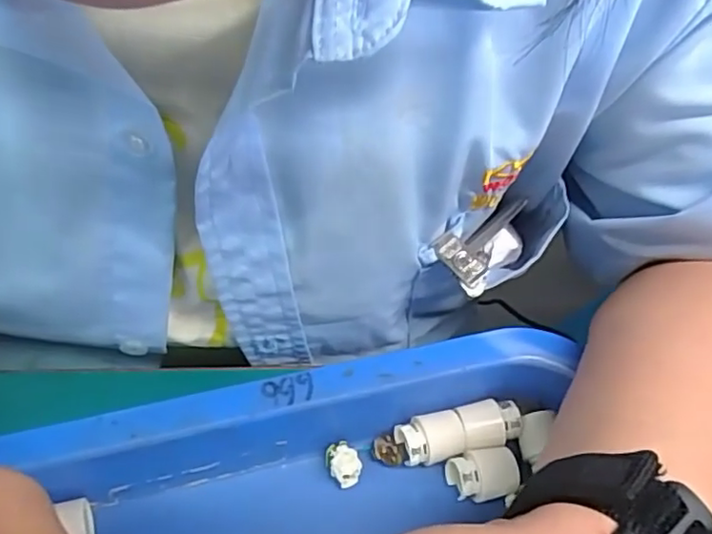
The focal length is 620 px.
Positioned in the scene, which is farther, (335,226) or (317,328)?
(317,328)

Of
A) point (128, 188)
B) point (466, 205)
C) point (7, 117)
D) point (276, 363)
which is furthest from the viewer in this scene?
point (276, 363)

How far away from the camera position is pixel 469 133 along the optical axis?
215 mm

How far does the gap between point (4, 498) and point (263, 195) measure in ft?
0.397

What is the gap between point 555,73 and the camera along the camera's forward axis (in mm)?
210

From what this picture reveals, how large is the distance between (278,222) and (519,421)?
14.1 centimetres

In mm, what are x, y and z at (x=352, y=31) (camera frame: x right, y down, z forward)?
(-1, -59, 154)

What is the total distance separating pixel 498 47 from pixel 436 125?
3.3cm

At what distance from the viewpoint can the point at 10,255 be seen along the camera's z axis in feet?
0.717

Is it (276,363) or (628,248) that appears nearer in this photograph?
(628,248)

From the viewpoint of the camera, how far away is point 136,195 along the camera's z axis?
0.220 metres

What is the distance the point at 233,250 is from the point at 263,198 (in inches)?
0.91

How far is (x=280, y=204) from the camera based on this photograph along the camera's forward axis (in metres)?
0.224

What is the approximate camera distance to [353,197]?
0.730 ft

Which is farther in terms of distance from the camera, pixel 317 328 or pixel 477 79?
pixel 317 328

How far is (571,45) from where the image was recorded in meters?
0.202

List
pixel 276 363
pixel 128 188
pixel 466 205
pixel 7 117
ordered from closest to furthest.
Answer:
pixel 7 117 → pixel 128 188 → pixel 466 205 → pixel 276 363

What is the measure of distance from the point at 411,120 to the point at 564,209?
0.101 m

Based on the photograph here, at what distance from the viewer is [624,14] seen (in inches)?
7.66

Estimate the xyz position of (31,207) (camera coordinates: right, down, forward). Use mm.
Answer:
(-112, -21, 212)

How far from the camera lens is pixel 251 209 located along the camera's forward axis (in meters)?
0.223

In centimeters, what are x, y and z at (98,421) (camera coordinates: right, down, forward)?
(-10.2, 6.1, 24.4)

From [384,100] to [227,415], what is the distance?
0.446 feet
